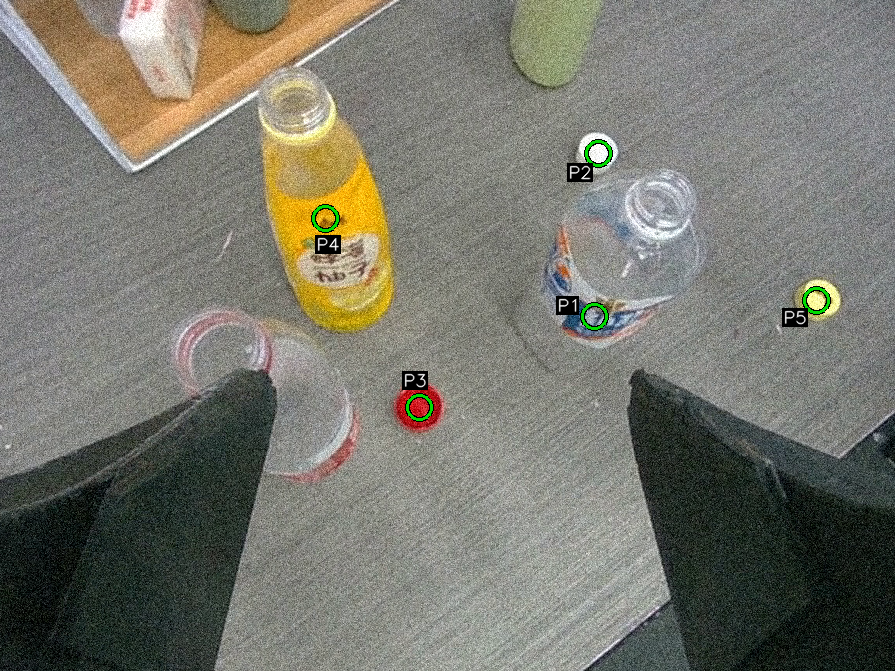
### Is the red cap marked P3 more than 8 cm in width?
no

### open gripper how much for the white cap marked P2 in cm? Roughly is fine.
approx. 3 cm

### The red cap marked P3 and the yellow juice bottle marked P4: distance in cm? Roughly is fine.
approx. 17 cm

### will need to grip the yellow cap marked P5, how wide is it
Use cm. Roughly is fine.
approx. 3 cm

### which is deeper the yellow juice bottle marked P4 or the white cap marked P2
the white cap

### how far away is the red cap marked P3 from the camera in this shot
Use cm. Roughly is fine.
approx. 42 cm

